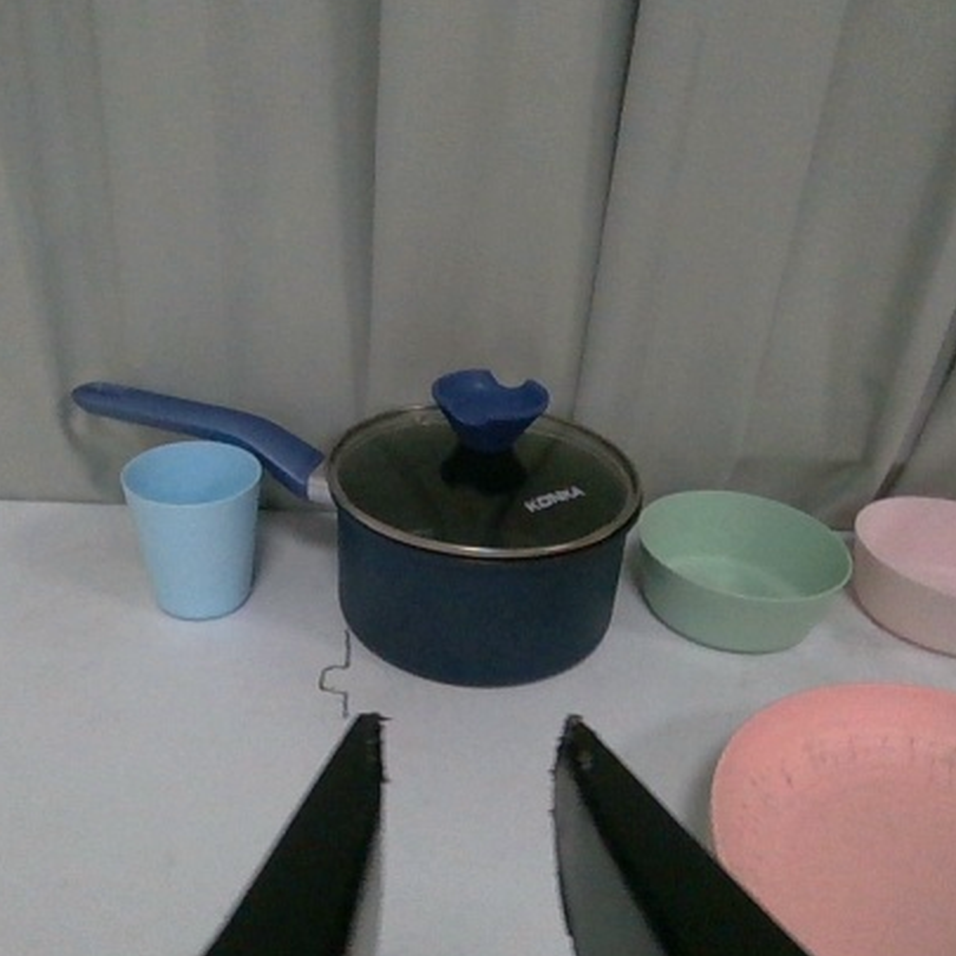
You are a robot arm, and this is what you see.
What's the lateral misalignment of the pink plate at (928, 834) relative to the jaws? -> right by 24.0 centimetres
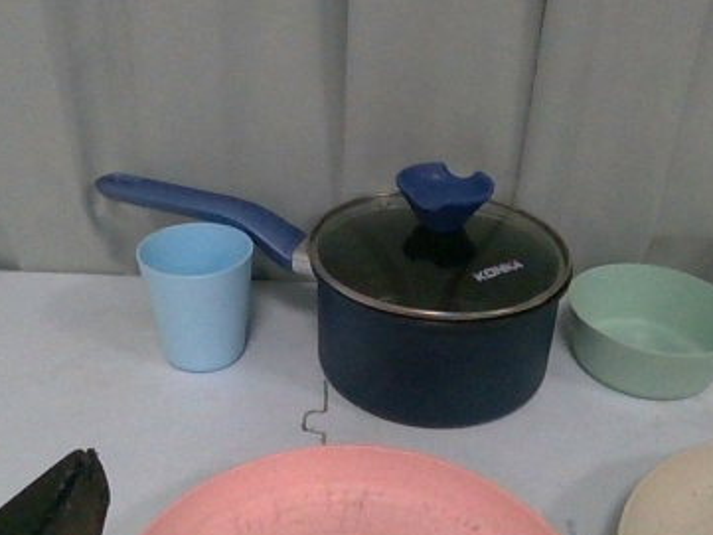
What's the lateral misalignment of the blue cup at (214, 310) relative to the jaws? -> left by 9.0 centimetres
